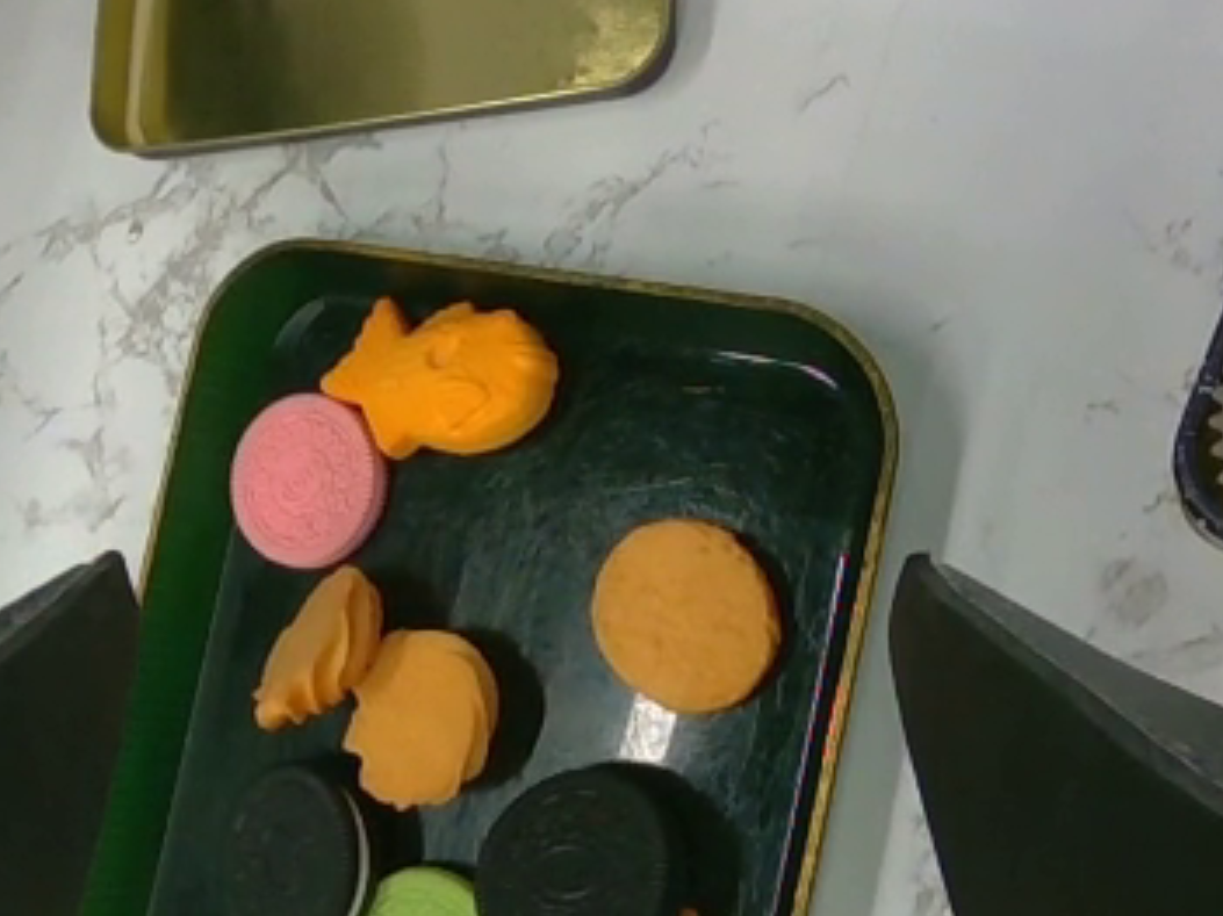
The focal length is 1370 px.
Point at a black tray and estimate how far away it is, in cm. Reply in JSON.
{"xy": [775, 409], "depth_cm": 30.4}
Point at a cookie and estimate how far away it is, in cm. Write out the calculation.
Position in the image: (681, 611)
Edges: (603, 563), (770, 663)
Size in the image = √((770 - 603)² + (663 - 563)²) = 195 px
Real size ≈ 4.3 cm
Distance = focal length · real size / size in the image = 1370 · 4.3 / 195 = 30.2 cm
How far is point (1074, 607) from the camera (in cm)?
27.6
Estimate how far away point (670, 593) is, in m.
0.30
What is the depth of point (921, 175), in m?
0.30
